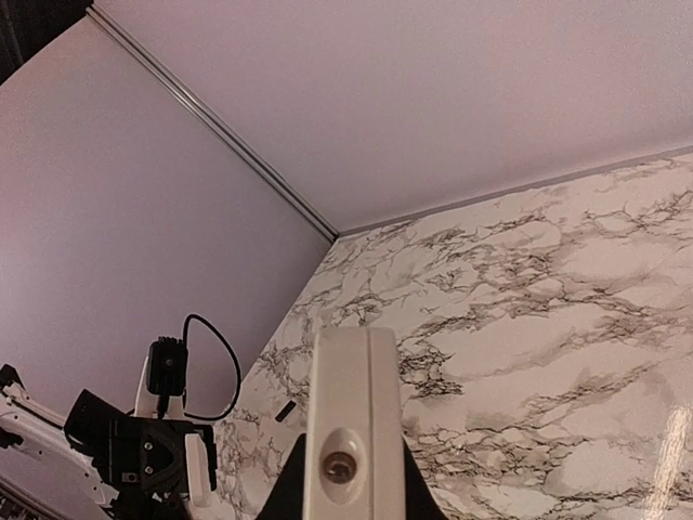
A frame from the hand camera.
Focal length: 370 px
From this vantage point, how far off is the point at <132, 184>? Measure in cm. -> 77.5 centimetres
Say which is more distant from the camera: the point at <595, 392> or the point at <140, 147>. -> the point at <140, 147>
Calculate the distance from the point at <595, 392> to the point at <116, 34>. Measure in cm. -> 118.4 centimetres
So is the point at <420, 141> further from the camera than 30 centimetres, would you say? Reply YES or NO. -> YES
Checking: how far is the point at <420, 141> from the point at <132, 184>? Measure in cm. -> 64.6 centimetres
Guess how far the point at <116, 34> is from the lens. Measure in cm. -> 74.9 centimetres
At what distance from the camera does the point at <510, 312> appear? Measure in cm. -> 38.9 centimetres
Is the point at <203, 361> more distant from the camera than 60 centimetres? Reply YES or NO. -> YES
